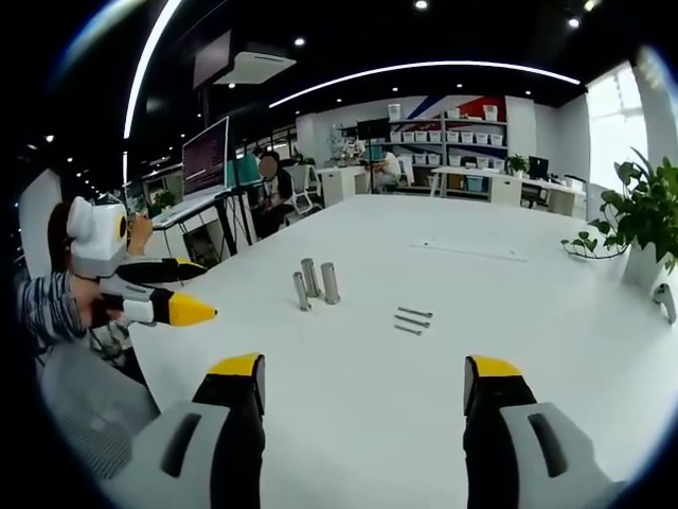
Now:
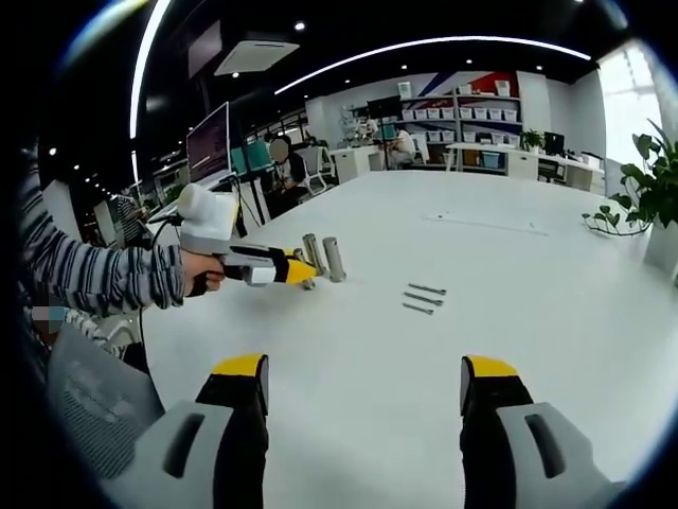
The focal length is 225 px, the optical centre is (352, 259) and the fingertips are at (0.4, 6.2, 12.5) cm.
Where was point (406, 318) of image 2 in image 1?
[397, 339]
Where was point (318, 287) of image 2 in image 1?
[314, 309]
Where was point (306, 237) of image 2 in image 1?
[304, 261]
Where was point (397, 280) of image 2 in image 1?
[388, 303]
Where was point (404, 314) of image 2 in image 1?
[394, 335]
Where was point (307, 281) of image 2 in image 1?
[304, 302]
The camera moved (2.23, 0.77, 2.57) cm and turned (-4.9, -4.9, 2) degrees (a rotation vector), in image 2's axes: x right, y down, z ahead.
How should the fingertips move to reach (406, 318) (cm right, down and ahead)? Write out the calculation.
In image 1: (397, 339)
Lens distortion: too large to triangulate
Depth by eye ≈ 24.5 cm
Right of the camera ≈ 6.2 cm
Down from the camera ≈ 6.8 cm
Offset = (right, down, depth) - fingertips = (6.2, 6.8, 24.5) - (0.4, 6.2, 12.5) = (5.8, 0.6, 12.0) cm
Would closing now pinch that exact spot? no
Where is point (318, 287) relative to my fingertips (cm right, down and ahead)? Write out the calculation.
In image 1: (314, 309)
Lens distortion: small
Without the rotation = (314, 309) rotated by (4.9, 4.9, -2) degrees = (335, 290)
Parallax in x = 335 - 318 = 17 px
Pixels from centre = 335 - 352 = -17 px
Depth = (focal length · move right - pixels from centre · move ahead) / parallax = (225 · 2.23 - (-17) · 2.57) / 17 = (501.75 - (-43.69)) / 17 = 545.44 / 17 = 32.1 cm
Right of the camera ≈ -5.0 cm
Down from the camera ≈ 4.2 cm
Offset = (right, down, depth) - fingertips = (-5.0, 4.2, 32.1) - (0.4, 6.2, 12.5) = (-5.4, -2.0, 19.6) cm
Would closing now pinch that exact spot? no
